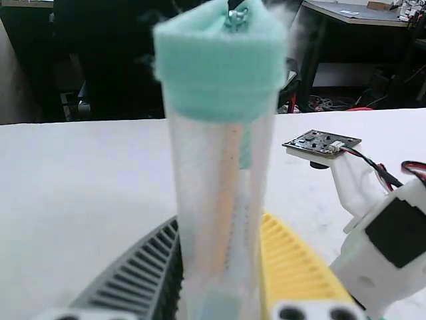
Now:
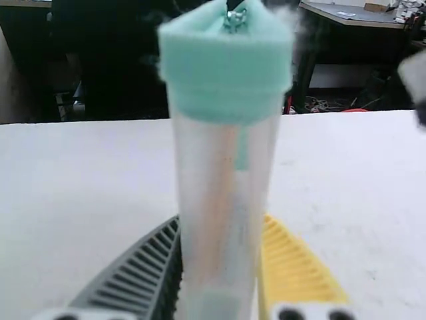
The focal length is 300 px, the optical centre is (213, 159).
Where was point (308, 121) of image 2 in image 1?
[312, 120]
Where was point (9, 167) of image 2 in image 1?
[15, 166]
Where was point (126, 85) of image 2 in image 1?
[129, 84]
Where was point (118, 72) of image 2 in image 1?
[121, 72]
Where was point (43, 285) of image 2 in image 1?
[49, 283]
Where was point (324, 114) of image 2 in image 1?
[328, 113]
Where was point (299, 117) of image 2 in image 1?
[303, 115]
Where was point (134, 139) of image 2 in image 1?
[138, 139]
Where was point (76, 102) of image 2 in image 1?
[80, 102]
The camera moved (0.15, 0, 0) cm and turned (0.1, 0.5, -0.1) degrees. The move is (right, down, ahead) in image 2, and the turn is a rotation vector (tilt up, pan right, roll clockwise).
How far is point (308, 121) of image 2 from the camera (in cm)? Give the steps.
Same point in image 1: (312, 120)
Lens distortion: small
Corrected for the turn = (312, 120) rotated by (-0.1, -0.5, 0.1) degrees = (309, 121)
Disparity in x = 309 - 308 = 1 px, too small to triangulate
Depth ~ 50.9 cm
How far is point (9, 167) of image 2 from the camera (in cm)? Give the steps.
Same point in image 1: (15, 166)
Lens distortion: small
Corrected for the turn = (15, 166) rotated by (-0.1, -0.5, 0.1) degrees = (11, 166)
Disparity in x = 11 - 9 = 2 px, too small to triangulate
Depth ~ 34.6 cm
